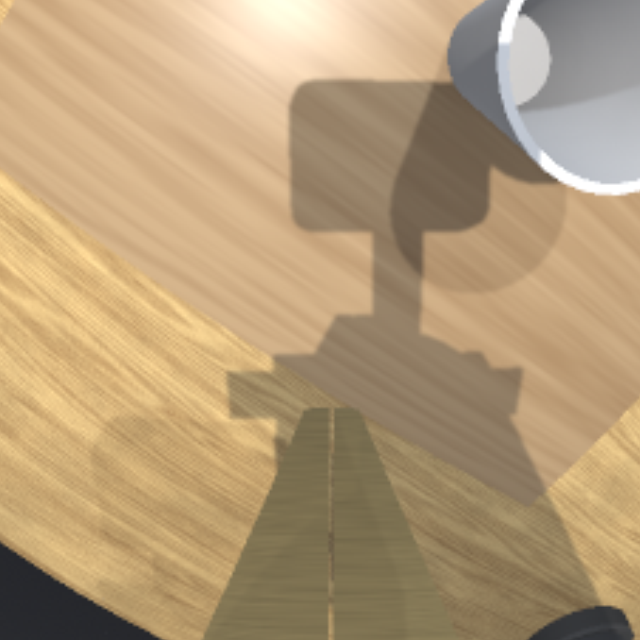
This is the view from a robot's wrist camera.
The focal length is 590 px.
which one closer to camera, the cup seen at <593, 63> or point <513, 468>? The cup seen at <593, 63>
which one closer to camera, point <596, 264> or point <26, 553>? Point <596, 264>
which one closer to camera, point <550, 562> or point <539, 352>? Point <539, 352>
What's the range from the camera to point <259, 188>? Roughly 0.246 meters
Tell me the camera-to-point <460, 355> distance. Roughly 0.282 meters
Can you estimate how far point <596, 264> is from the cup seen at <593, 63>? Roughly 0.107 meters
